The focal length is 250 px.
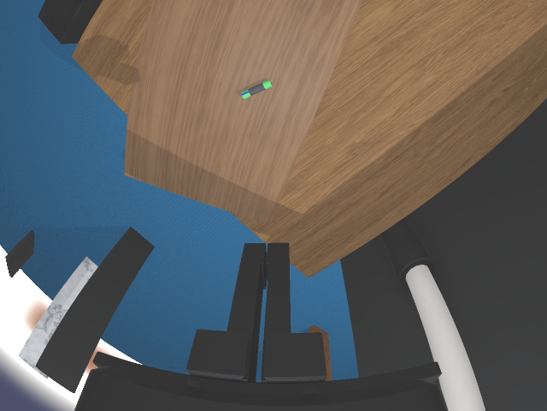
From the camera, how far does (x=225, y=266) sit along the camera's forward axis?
167.2cm

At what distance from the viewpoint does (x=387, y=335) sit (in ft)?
1.437

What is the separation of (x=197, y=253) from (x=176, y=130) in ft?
4.609

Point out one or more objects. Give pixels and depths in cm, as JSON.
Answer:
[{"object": "battery", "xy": [256, 89], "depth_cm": 30.9}]

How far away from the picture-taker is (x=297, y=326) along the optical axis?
200.5cm

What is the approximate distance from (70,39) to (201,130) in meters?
1.363

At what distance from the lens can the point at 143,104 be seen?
33.6 cm

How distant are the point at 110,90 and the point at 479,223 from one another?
797mm

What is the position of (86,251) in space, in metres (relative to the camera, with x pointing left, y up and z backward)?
(1.744, -0.421, -1.804)

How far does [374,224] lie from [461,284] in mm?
238

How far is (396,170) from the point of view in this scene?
1.183 ft

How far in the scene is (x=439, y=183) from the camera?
1.187 ft

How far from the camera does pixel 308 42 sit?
10.92 inches

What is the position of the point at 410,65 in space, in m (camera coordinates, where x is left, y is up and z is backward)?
(-0.194, 0.202, -0.274)

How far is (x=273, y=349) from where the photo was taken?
72 mm

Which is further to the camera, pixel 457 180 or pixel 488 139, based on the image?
pixel 457 180

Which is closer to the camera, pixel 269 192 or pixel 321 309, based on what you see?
pixel 269 192

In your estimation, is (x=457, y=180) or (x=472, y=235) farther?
(x=457, y=180)
